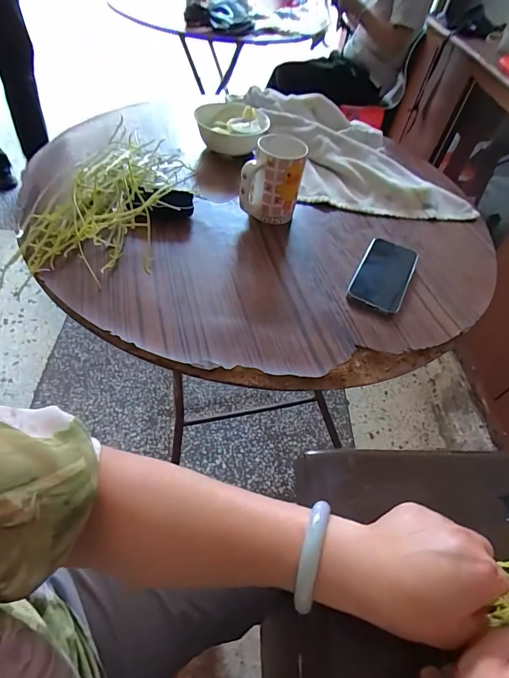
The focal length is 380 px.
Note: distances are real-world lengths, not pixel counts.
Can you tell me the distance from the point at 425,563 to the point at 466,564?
0.086 feet

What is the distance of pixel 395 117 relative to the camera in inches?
78.30

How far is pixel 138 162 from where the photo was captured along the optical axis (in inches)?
26.67

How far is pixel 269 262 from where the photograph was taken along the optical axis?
0.59m

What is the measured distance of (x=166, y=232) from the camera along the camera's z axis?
0.60m

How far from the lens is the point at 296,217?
659 millimetres

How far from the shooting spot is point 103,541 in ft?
0.87

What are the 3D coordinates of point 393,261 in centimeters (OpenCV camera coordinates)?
(22.8, -12.8, 61.6)

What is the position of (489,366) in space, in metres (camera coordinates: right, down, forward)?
(0.819, 0.096, 1.307)

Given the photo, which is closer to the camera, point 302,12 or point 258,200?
point 258,200

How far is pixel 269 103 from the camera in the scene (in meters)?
0.90

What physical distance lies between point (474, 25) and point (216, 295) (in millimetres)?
2133

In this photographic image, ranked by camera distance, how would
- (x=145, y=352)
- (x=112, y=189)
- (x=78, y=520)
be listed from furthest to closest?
(x=112, y=189), (x=145, y=352), (x=78, y=520)

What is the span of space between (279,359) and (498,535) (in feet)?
0.92

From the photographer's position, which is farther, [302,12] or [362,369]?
[302,12]

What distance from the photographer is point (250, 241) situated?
624 mm

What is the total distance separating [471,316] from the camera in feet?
1.88

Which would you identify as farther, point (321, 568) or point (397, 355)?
point (397, 355)

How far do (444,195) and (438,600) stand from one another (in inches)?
30.03

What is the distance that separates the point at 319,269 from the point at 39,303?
1.30 meters

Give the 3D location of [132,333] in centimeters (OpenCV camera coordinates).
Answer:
(-15.1, -0.6, 46.6)

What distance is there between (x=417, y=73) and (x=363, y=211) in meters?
1.63

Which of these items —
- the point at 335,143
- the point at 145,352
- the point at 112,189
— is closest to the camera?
the point at 145,352
